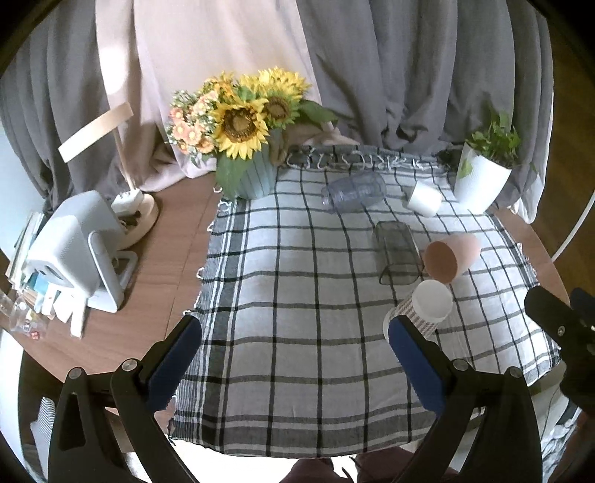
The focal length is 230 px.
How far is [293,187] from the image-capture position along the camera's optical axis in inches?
20.00

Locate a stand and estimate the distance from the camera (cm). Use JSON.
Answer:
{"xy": [106, 272], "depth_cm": 27.8}

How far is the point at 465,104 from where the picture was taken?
0.384 meters

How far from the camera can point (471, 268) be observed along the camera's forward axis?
1.129 ft

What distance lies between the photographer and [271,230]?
42.4 cm

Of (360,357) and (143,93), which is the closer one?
(360,357)

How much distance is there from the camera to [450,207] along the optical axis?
0.458 metres

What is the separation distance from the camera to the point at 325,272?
35.8 centimetres

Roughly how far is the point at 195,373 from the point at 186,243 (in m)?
0.254

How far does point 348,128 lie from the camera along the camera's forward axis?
0.565 meters

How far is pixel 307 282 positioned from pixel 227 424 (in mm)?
238

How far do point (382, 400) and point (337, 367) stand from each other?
7.7 cm

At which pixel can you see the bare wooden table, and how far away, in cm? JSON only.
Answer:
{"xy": [156, 283], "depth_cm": 35.9}

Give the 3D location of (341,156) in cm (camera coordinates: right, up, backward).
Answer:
(11.7, 24.5, -54.3)

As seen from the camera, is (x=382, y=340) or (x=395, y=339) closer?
(x=395, y=339)

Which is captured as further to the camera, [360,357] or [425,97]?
[425,97]

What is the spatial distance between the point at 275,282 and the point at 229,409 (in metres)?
0.200

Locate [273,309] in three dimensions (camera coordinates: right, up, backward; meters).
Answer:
(-0.031, -0.083, -0.321)

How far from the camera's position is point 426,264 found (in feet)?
1.137
